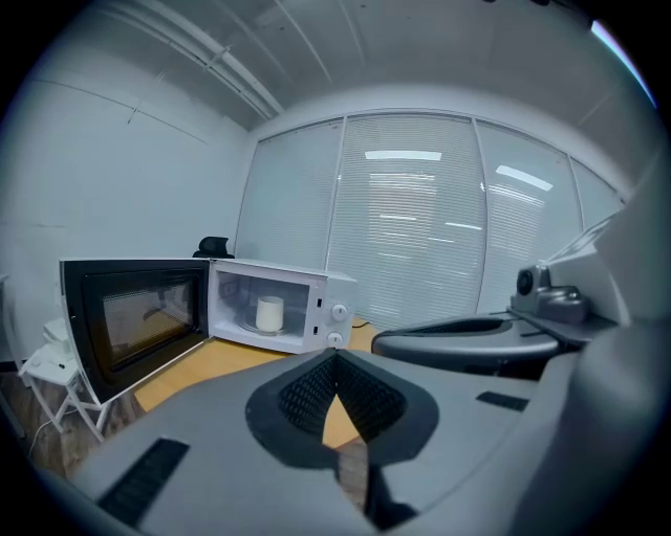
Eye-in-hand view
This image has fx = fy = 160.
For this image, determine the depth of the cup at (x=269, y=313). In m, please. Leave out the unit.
0.451
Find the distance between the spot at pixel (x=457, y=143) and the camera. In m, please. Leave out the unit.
0.865
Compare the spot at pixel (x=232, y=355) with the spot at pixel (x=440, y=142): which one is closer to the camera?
spot at pixel (x=232, y=355)
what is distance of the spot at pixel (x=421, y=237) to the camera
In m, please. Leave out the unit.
1.002
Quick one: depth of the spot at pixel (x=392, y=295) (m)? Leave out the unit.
1.069
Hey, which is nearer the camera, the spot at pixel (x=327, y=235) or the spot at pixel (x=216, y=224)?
spot at pixel (x=327, y=235)
